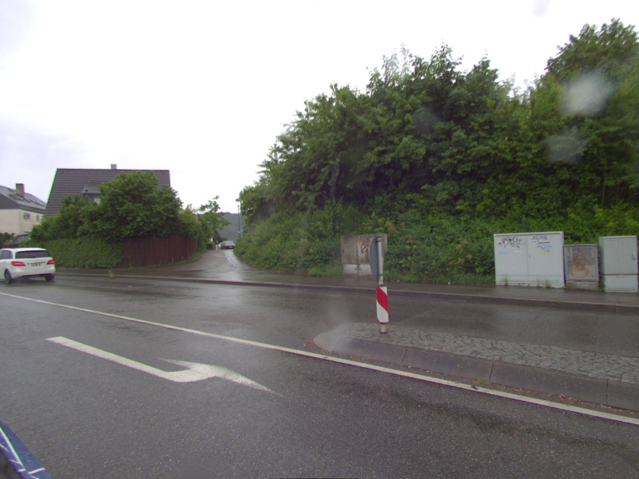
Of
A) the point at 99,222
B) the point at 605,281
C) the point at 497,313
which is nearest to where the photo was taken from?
the point at 605,281

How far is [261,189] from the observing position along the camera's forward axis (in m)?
32.9

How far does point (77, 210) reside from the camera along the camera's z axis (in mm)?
24653

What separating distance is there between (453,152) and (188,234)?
54.9 feet

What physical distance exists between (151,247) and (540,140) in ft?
65.7

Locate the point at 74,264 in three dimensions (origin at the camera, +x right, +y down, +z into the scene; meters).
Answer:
(-14.96, 1.51, 24.32)

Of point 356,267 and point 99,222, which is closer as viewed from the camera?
point 356,267

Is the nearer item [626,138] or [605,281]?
[605,281]

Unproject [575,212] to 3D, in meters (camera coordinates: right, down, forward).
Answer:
(8.83, -0.92, 13.71)

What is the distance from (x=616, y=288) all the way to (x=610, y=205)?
570cm

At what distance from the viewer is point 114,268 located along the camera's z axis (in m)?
23.0

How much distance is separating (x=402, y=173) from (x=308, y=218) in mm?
6010

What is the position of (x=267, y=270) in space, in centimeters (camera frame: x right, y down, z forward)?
(-243, 140, 1883)

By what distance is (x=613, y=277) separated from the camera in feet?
34.4

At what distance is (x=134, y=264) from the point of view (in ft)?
74.8

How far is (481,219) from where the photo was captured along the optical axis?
14.4m

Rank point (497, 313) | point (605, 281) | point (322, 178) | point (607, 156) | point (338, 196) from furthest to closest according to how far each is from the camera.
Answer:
point (338, 196) → point (322, 178) → point (607, 156) → point (497, 313) → point (605, 281)

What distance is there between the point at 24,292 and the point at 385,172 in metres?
14.5

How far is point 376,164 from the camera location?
15984 millimetres

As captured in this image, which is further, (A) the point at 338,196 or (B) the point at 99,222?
(B) the point at 99,222

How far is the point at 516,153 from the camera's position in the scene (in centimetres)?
1445

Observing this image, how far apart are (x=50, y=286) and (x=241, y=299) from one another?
10.4m

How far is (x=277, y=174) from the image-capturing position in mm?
22232
